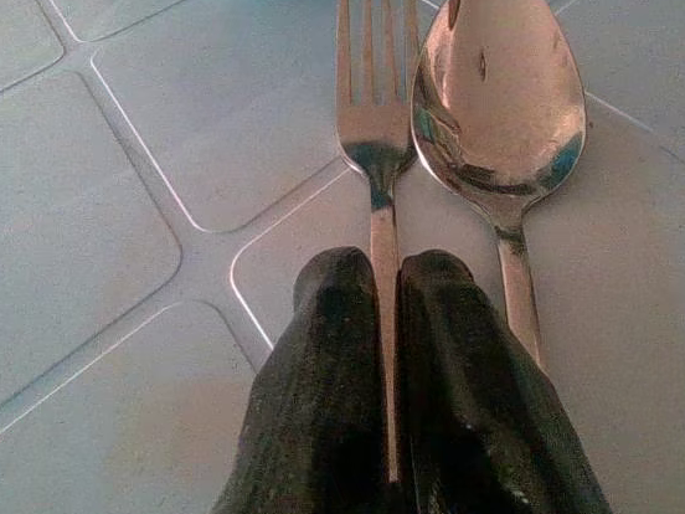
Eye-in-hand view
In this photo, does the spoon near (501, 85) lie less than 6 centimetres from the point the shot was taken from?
No.
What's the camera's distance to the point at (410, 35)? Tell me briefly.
That's 14.9 centimetres.
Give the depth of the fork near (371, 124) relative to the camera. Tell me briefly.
Close to 13.0 centimetres.
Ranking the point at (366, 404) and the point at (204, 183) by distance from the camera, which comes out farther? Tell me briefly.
Looks like the point at (204, 183).
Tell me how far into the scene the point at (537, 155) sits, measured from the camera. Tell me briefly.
Looks like 11.3 centimetres.
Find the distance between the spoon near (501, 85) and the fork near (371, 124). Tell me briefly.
Around 3.3 centimetres.
